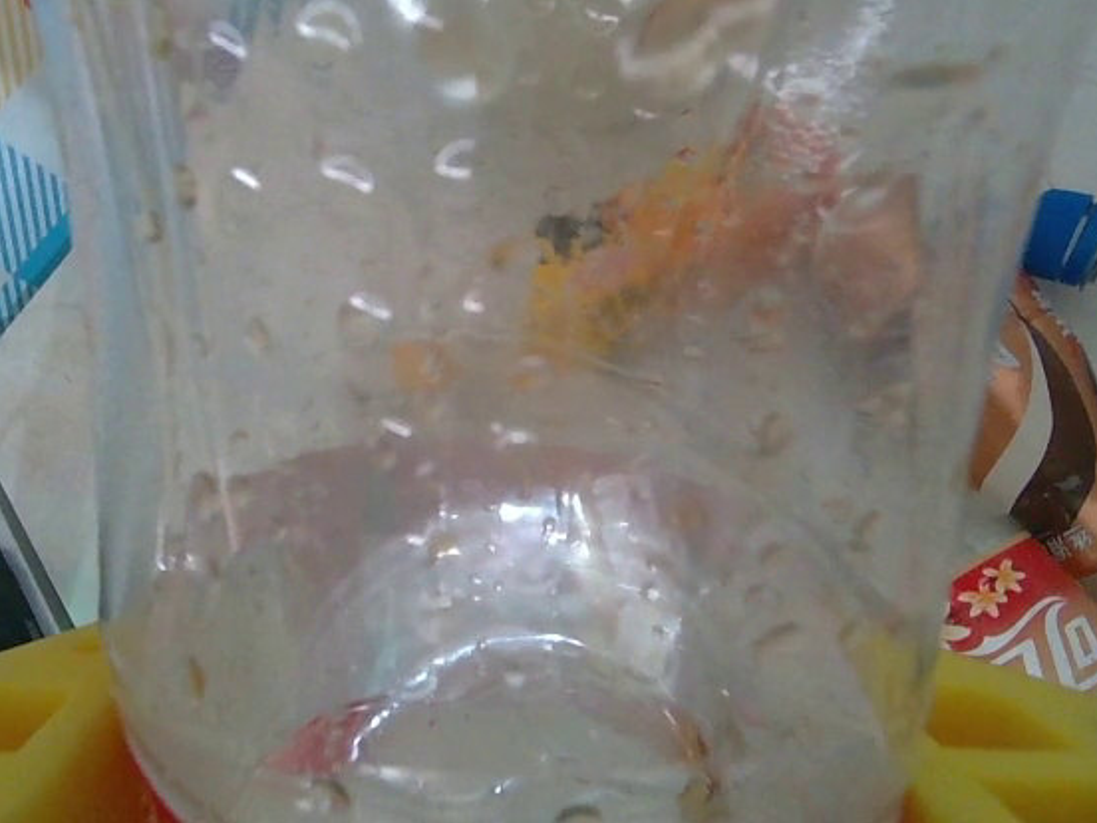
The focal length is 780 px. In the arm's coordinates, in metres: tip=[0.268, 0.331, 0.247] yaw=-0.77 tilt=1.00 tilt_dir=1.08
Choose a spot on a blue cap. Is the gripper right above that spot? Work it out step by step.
Blue cap: at (1068, 247)
Spot straight below the gripper: (731, 717)
Error right in the image ~ 0.135 m
Error up in the image ~ 0.137 m
Image right, in the arm's axes = (cos(yaw), sin(yaw)) = (cos(-0.77), sin(-0.77)) = (0.718, -0.696)
Image up, in the arm's axes = (-sin(yaw), cos(yaw)) = (0.696, 0.718)
Move = error right * image right + error up * image up = 0.135 * (0.718, -0.696) + 0.137 * (0.696, 0.718) = (0.192, 0.004) m
Target = tip + move = (0.268, 0.331) + (0.192, 0.004) = (0.460, 0.335) m
Length of the move = sqrt(0.192**2 + 0.004**2) = 0.192 m
Lined up (within 0.02 m)? 0.192 >= 0.02, so no
